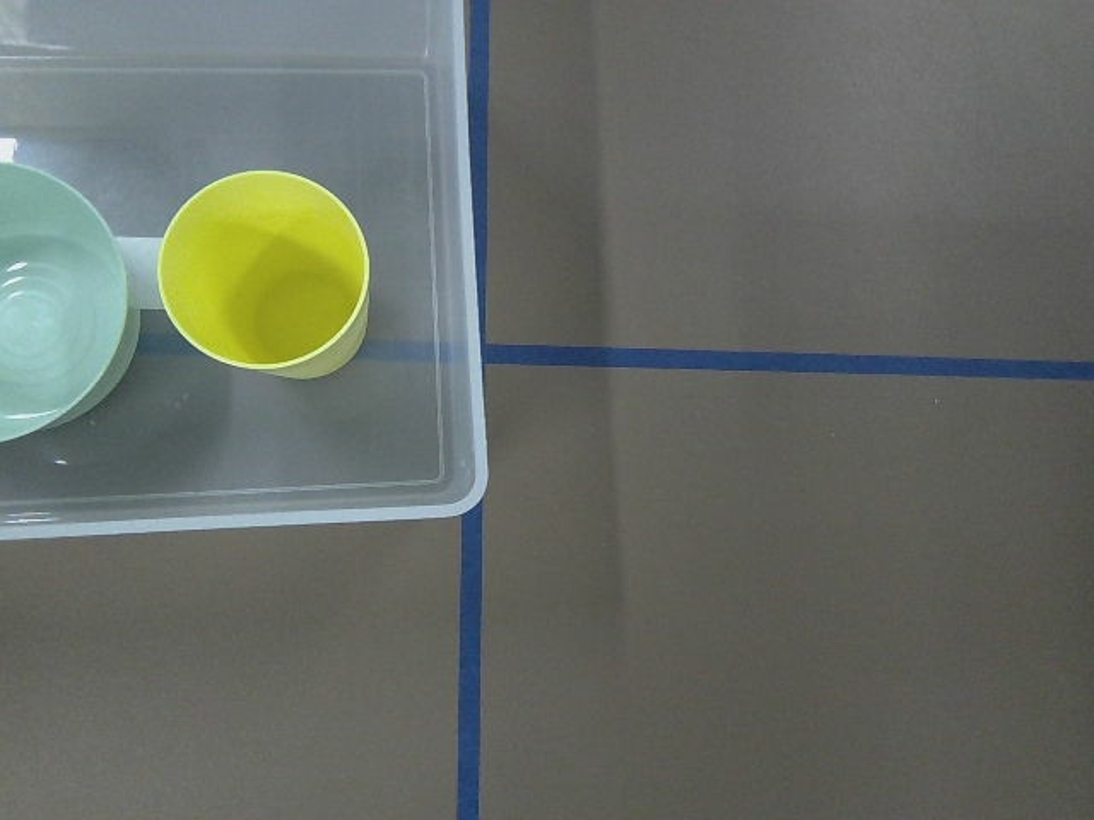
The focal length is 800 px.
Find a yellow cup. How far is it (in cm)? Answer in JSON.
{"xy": [265, 274], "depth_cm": 36.7}
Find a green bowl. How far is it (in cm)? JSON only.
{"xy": [50, 327], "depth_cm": 36.3}
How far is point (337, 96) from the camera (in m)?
0.396
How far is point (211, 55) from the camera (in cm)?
39.0
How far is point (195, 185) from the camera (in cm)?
38.3
